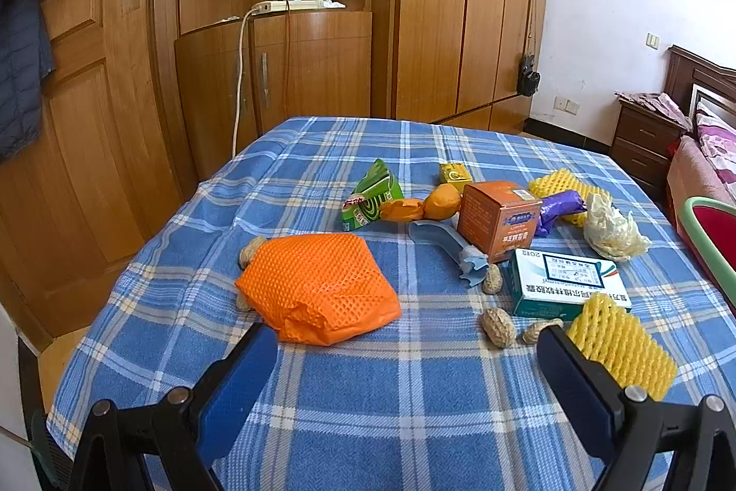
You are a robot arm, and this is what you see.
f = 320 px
<question>Which side of the image centre is crowded by the purple wrapper at (569, 201), right or left?
(A) left (B) right</question>
<answer>B</answer>
<question>Moving the purple wrapper at (569, 201) the greatest distance sideways to touch a side border, which border, right or left, would it touch?
(A) left (B) right</question>
<answer>A</answer>
